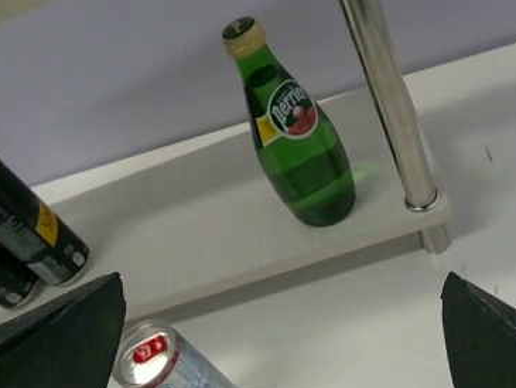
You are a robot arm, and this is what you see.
How far does the arm still need to advance before the fingertips are even with the green bottle near (298, 147)? Answer: 233 millimeters
From fingertips to the can near (157, 366), what's the distance? Answer: 255 millimeters
Measure the sideways offset of the green bottle near (298, 147) from the jaws. Answer: right by 2 millimeters
